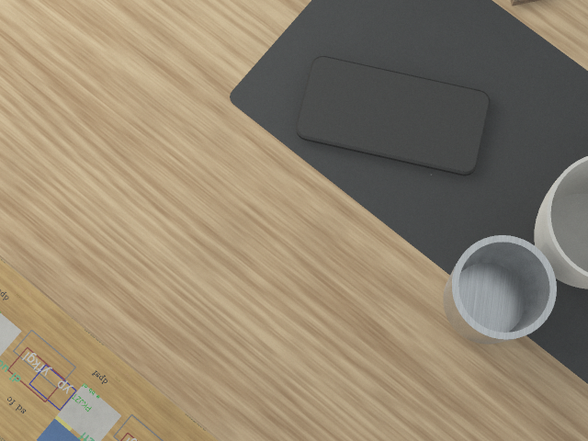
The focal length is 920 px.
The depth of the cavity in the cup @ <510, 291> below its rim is 7.6 centimeters.
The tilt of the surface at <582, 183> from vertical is 8°.
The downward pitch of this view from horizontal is 78°.
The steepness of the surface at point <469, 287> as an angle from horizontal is 0°.
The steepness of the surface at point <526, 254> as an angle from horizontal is 88°.
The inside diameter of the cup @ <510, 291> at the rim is 6.2 centimeters.
